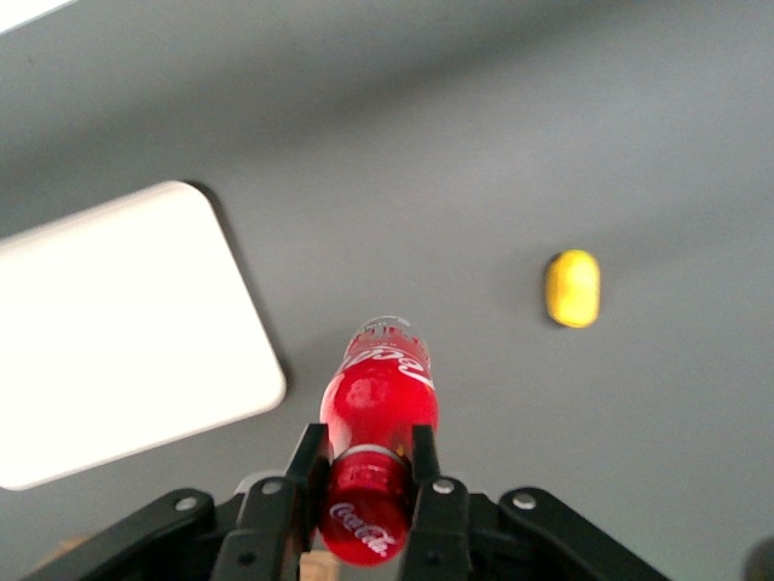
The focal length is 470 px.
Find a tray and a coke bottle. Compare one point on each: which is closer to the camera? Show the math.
Tray: at (134, 334), depth ≈ 50.6 cm
Coke bottle: at (376, 404), depth ≈ 17.0 cm
Comparison: 17.0 < 50.6
Closer: coke bottle
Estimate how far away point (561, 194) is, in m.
0.488
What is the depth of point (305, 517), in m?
0.121
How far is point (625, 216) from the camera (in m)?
0.495
